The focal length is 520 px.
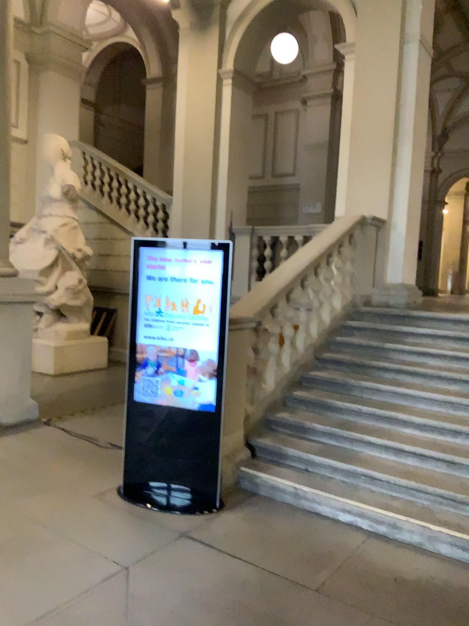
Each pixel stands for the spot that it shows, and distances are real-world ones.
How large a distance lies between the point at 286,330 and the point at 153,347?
1505 millimetres

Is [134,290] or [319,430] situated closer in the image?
[134,290]

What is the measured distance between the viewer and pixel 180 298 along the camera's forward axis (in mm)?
3605

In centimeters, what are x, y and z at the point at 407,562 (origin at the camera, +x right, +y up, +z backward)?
(99, -144, -300)

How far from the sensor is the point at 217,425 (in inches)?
144

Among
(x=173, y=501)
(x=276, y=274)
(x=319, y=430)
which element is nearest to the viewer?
(x=173, y=501)

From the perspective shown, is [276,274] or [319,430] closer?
[319,430]

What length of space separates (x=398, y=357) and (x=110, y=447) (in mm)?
2747

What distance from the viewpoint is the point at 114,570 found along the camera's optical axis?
276cm

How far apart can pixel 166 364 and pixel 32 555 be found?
1.40 m

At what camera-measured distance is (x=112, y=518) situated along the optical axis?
11.0 ft

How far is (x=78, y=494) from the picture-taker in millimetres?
3660

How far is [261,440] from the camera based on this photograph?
428 cm

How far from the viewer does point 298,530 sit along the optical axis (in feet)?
10.8

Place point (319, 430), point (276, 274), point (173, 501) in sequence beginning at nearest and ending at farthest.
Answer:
point (173, 501) → point (319, 430) → point (276, 274)

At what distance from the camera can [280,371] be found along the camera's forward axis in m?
4.74

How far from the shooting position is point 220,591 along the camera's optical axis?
2.63 meters

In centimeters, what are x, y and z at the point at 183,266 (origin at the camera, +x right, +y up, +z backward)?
(-36, 31, -360)

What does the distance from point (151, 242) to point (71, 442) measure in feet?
6.88

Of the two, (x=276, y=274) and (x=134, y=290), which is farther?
(x=276, y=274)

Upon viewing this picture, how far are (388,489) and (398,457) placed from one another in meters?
0.30

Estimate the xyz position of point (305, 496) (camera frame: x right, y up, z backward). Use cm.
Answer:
(48, -127, -361)

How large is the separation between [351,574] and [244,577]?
59cm
